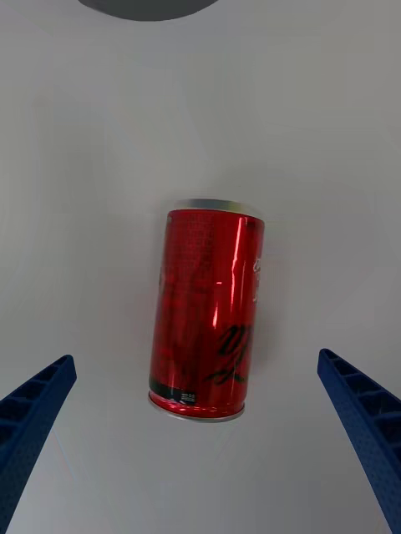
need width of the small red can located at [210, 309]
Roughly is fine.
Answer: 49 mm
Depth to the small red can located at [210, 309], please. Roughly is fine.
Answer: 153 mm
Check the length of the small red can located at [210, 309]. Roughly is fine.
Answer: 103 mm
